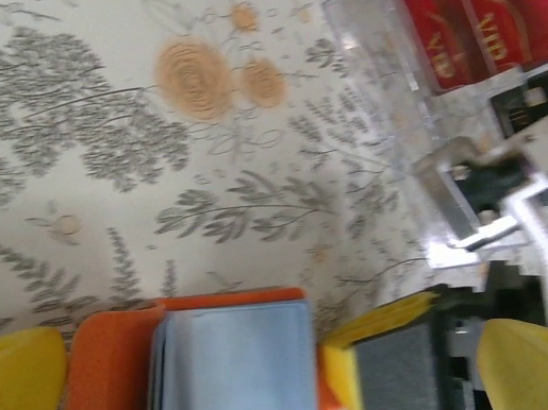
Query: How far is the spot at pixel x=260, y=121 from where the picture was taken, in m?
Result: 0.220 m.
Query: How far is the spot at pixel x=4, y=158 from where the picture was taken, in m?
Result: 0.144 m.
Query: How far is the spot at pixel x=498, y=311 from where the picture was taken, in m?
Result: 0.162 m.
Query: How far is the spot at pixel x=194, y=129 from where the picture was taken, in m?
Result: 0.194 m.
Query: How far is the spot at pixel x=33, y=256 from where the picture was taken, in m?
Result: 0.145 m.
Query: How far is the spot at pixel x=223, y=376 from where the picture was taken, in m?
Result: 0.164 m.
